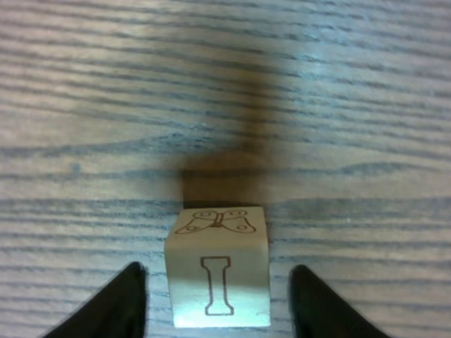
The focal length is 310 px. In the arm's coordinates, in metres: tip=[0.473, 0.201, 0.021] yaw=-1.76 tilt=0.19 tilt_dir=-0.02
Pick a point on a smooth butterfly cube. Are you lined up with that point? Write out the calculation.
Smooth butterfly cube: pixel (216, 243)
Where the gripper would land: (224, 279)
Offset right in the image ≈ -0.002 m
Offset up in the image ≈ 0.016 m
Image right, in the arm's axes = (cos(yaw), sin(yaw)) = (cos(-1.76), sin(-1.76)) = (-0.188, -0.982)
Image up, in the arm's axes = (-sin(yaw), cos(yaw)) = (0.982, -0.188)
Move = offset right · image right + offset up · image up = -0.002 · (-0.188, -0.982) + 0.016 · (0.982, -0.188) = (0.016, -0.001) m
Target = tip + move = (0.473, 0.201) + (0.016, -0.001) = (0.489, 0.200) m
Length of the move = √(0.016² + (-0.001)²) = 0.016 m
Lined up (within 0.02 m)? 0.016 < 0.02, so yes
